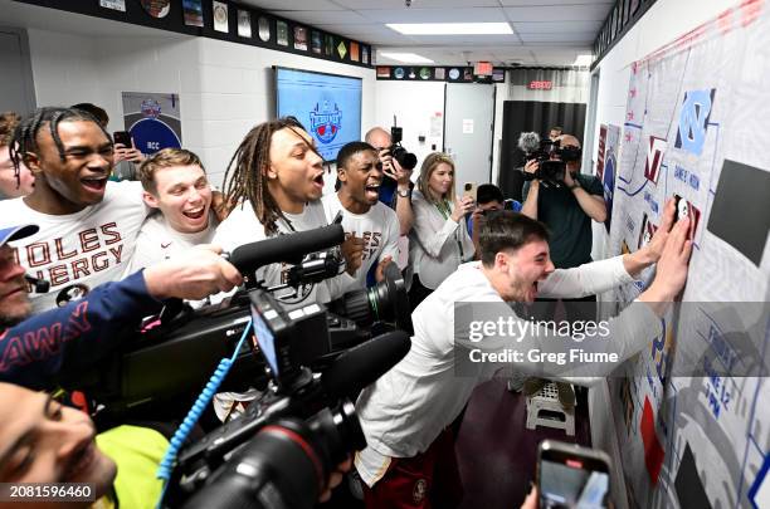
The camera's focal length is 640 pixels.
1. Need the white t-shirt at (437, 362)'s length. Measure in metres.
0.828m
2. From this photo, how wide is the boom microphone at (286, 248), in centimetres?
5.3cm
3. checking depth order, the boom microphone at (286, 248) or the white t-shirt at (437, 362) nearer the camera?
the boom microphone
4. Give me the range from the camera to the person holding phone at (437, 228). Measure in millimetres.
2914mm
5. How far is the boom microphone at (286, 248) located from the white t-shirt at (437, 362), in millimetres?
662mm
